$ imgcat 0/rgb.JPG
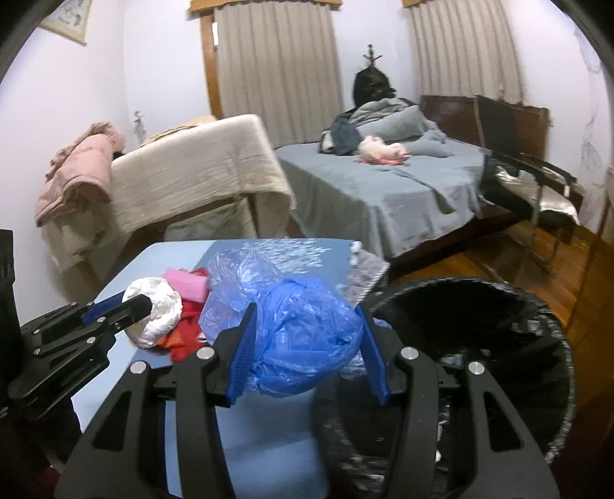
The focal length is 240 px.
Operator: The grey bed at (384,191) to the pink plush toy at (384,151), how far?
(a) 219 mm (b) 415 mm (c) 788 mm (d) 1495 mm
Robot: b
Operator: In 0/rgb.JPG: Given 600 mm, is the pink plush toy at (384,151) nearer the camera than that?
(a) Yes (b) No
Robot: b
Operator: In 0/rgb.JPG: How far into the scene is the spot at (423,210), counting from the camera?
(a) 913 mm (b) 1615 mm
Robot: a
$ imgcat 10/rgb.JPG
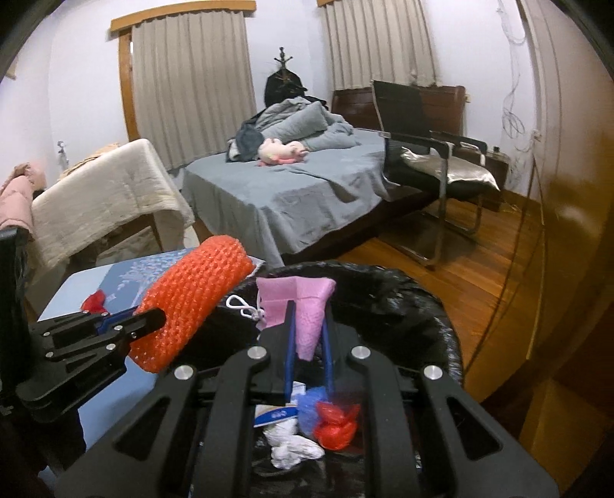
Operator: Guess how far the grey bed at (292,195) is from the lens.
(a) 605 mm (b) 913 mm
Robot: b
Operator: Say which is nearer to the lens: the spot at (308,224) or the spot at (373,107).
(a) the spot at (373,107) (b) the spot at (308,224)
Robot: b
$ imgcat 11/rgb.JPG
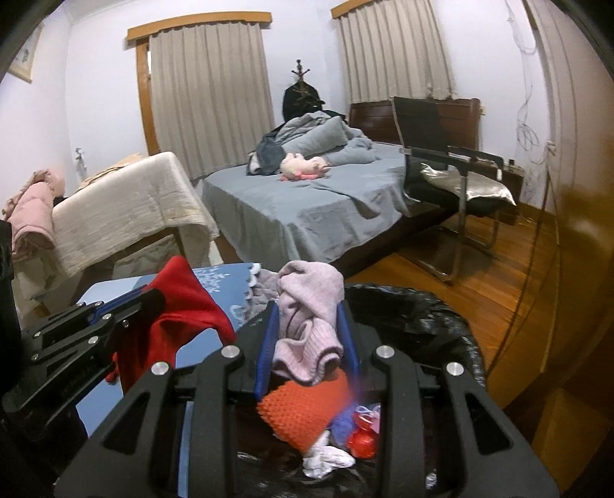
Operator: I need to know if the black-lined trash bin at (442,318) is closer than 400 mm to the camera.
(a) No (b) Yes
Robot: b
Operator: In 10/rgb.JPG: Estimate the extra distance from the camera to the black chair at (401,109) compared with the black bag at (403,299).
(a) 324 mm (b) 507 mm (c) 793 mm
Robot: c
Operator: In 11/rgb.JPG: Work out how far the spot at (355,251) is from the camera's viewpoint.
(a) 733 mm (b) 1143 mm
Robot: b
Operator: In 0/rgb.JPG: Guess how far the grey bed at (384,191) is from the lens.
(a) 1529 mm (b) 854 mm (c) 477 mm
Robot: b
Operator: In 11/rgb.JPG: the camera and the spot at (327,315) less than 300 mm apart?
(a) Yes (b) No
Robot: a
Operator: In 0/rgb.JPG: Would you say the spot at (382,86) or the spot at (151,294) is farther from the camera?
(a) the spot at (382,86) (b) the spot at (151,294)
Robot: a
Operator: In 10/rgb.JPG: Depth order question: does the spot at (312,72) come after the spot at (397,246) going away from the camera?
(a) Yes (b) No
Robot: a
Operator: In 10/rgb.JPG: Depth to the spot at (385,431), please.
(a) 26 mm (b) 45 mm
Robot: b
